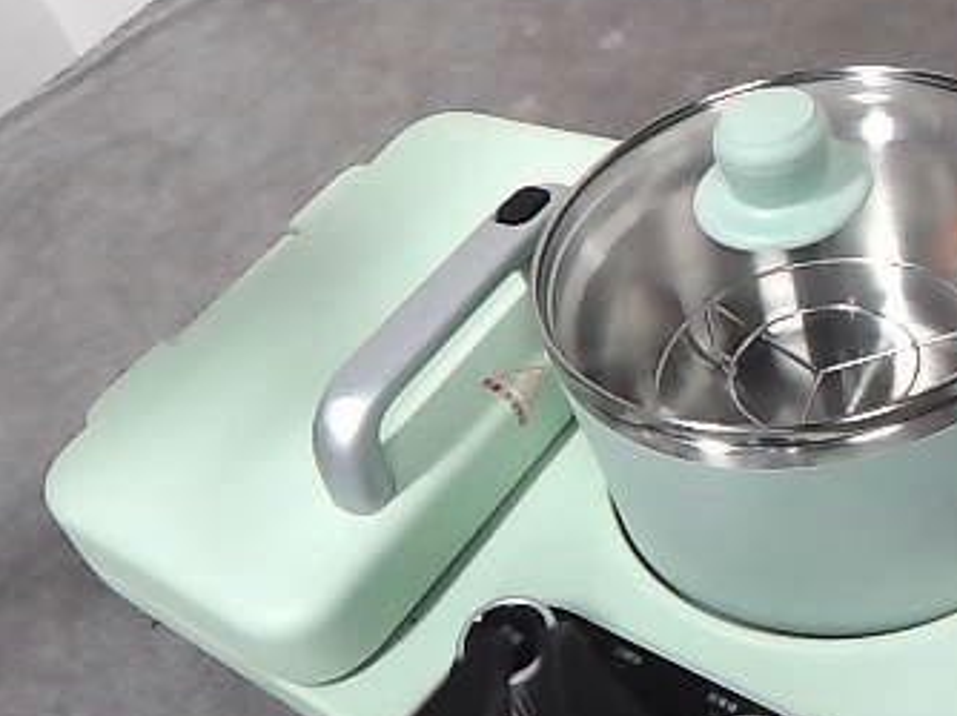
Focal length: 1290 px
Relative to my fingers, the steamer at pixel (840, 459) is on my right.
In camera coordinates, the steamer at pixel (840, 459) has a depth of 32.6 cm.
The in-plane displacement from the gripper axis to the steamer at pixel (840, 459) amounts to 8.1 cm right and 6.8 cm down.
